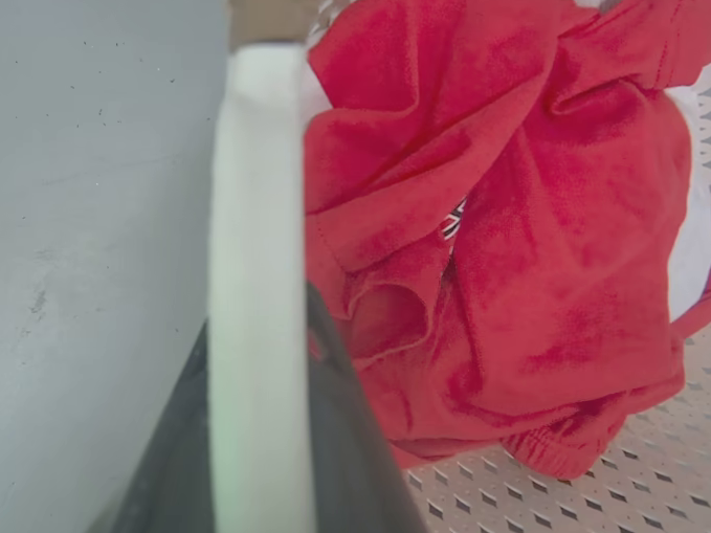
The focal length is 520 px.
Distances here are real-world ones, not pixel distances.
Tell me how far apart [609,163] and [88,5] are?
43.6 centimetres

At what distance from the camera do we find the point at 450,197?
17.3 cm

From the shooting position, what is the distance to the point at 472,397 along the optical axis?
0.195 meters

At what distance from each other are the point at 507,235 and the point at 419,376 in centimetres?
5.8

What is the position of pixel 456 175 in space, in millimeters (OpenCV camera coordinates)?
(31, -29, 170)

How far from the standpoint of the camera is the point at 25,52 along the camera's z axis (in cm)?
40.3

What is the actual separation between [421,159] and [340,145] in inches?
1.09

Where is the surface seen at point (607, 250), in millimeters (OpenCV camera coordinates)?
(88, -6, 194)

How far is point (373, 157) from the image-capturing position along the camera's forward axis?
0.594ft

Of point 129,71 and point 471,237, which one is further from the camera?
point 129,71

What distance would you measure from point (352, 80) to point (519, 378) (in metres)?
0.122

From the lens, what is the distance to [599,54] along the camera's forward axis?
195 millimetres

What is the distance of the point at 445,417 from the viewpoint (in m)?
0.197

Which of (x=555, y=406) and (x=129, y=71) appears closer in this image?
(x=555, y=406)

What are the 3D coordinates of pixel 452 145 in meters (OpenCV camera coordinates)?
(0.031, -0.040, 0.173)

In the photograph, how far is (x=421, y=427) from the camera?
0.195 meters

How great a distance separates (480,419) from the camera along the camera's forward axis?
204mm

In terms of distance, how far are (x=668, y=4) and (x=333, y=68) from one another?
0.417 feet

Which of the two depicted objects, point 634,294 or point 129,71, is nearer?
point 634,294

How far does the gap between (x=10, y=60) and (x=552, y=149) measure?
0.440m

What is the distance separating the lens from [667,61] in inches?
8.20
